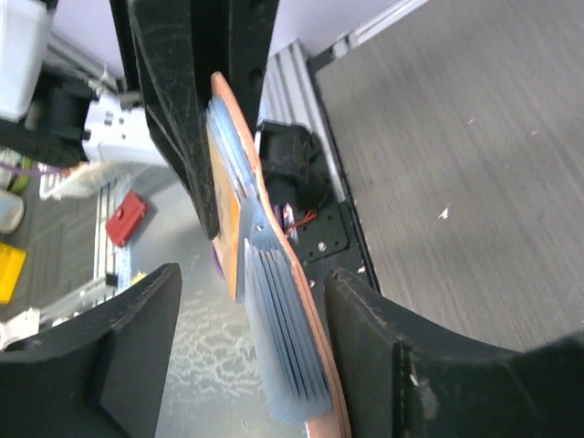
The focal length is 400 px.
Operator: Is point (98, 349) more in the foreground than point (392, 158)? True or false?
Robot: True
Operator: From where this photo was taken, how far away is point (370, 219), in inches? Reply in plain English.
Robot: The distance between the lens and point (370, 219) is 20.8 inches.
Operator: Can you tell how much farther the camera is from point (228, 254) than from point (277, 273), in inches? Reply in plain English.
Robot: Measured from the camera, point (228, 254) sits behind point (277, 273) by 2.4 inches.
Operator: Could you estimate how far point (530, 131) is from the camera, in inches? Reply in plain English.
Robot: Point (530, 131) sits 18.1 inches from the camera.
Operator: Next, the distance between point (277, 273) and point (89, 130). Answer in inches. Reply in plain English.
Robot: The straight-line distance between point (277, 273) and point (89, 130) is 14.3 inches.
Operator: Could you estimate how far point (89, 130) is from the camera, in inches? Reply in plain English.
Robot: The camera sees point (89, 130) at a depth of 16.0 inches.
